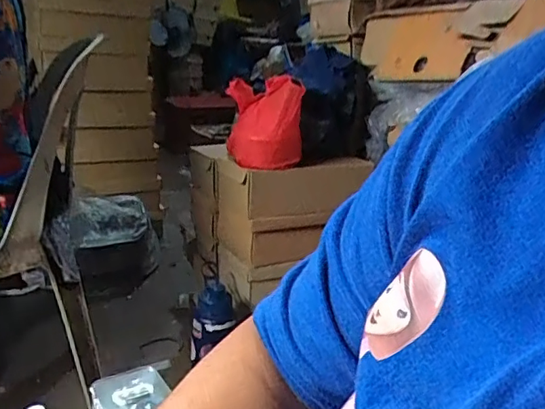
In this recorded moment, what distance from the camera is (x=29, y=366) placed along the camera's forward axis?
1298mm

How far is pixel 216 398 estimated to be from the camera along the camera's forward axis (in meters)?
0.31

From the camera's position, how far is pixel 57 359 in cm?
134.4

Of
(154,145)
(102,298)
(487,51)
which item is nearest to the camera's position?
(487,51)

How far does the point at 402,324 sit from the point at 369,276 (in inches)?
1.91

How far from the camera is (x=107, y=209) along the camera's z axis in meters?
1.68

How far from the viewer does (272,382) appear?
317mm

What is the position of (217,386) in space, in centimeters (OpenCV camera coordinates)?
(-3.2, 10.6, 31.3)

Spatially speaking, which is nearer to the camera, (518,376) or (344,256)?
(518,376)

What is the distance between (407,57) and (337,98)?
177 mm

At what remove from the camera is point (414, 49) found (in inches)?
41.95

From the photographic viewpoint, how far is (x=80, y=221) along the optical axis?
1585 millimetres

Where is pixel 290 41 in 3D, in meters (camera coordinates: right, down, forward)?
(0.086, -0.781, 2.585)

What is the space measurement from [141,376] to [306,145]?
1.824 feet

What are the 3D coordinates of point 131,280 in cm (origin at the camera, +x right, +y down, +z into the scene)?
(-41.7, 22.4, 159.9)

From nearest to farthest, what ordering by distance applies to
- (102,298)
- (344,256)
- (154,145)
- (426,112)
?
(426,112) → (344,256) → (102,298) → (154,145)

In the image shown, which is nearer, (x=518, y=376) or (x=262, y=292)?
(x=518, y=376)

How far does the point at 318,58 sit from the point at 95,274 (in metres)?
0.85

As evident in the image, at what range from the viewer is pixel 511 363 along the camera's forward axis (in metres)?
0.17

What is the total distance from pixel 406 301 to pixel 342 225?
9.0 cm

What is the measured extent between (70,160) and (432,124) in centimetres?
170.4

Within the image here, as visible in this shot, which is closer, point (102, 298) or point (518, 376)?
point (518, 376)

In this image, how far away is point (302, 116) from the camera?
108.9 centimetres
